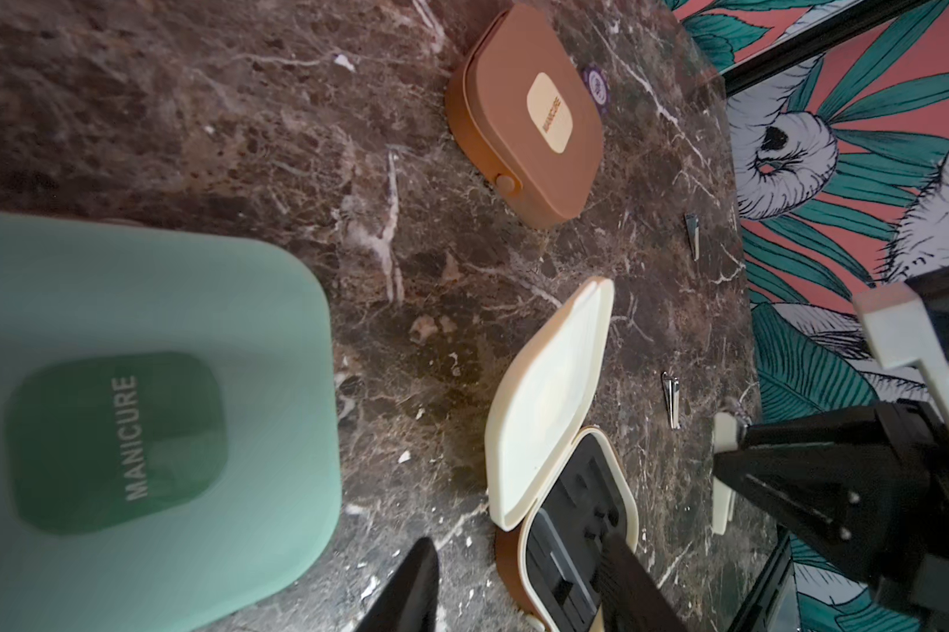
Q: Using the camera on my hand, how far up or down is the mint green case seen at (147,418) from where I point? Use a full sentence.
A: The vertical component of the mint green case's offset from the gripper axis, in the wrist image, is 2.1cm up.
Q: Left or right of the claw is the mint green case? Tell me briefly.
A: The mint green case lies to the gripper's left.
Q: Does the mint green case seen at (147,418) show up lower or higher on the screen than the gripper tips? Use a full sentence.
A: In the image, the mint green case seen at (147,418) appears higher than the gripper tips.
